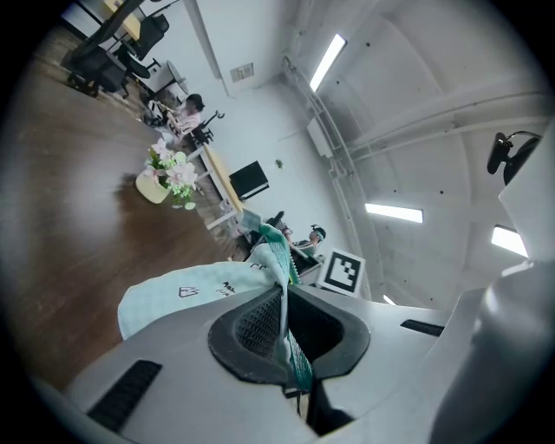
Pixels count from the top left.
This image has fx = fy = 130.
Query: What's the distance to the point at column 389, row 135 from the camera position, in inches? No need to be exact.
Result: 62 inches.
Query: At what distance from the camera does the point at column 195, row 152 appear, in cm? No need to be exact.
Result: 138 centimetres.
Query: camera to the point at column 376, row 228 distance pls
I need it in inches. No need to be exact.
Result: 141 inches.
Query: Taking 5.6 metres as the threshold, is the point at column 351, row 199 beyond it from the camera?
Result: No.
